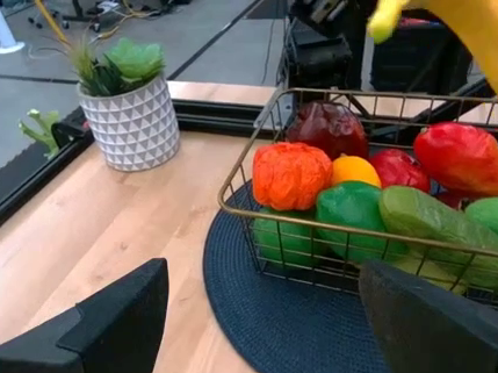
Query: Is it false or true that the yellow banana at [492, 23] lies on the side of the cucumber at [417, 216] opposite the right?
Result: False
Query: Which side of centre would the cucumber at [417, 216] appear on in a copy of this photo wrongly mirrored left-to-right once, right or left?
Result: Left
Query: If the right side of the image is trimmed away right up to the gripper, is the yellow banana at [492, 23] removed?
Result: Yes
